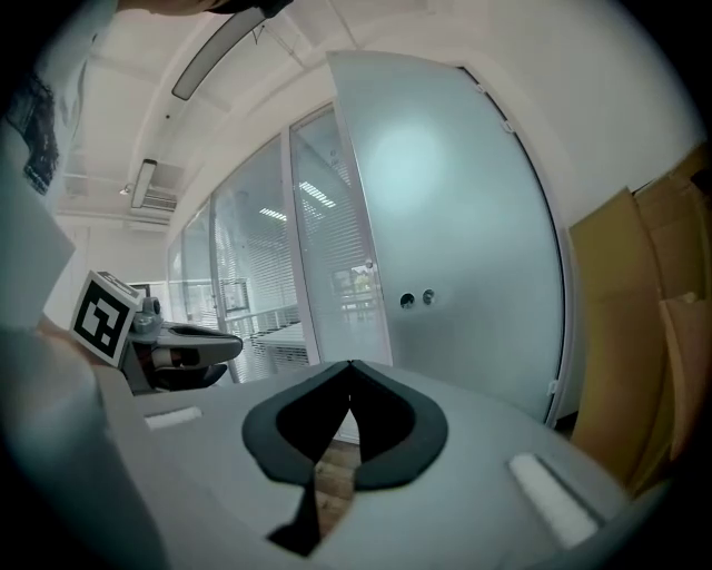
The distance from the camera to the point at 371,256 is 0.75 meters.
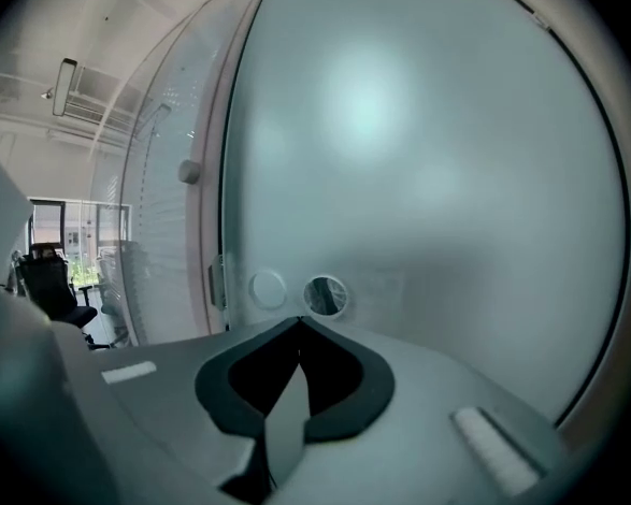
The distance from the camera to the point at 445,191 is 0.11 meters.
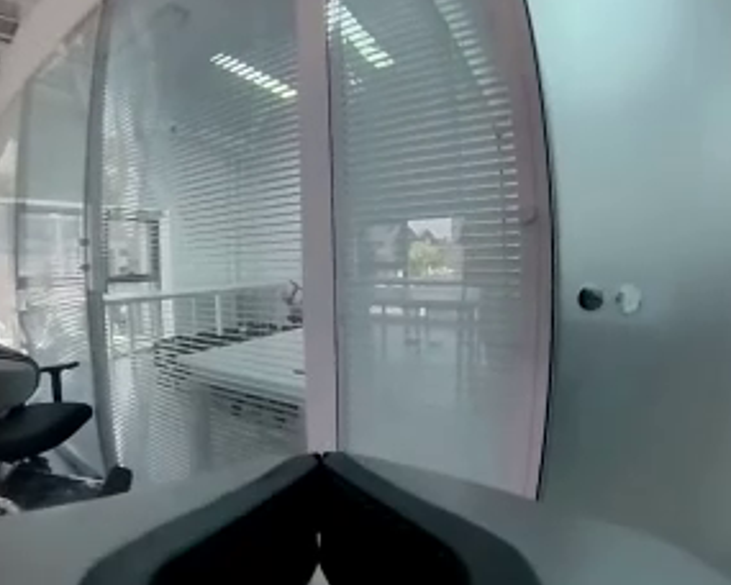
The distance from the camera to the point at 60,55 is 1.38 meters.
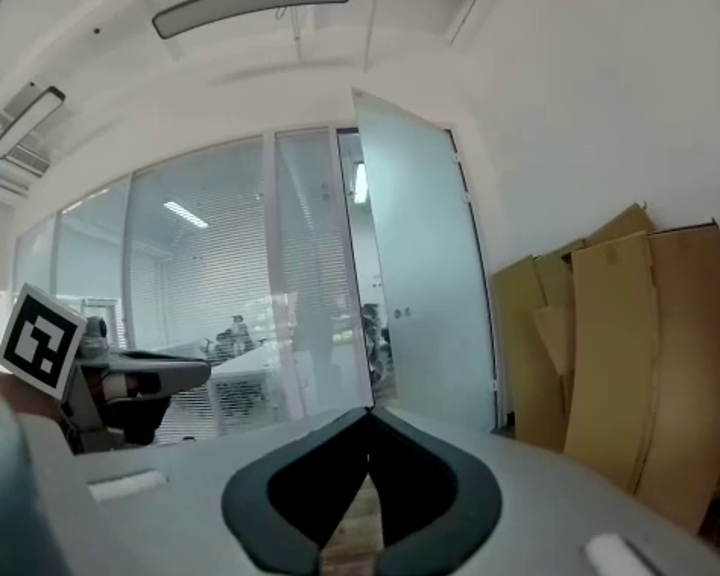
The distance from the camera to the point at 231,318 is 1.20 meters.
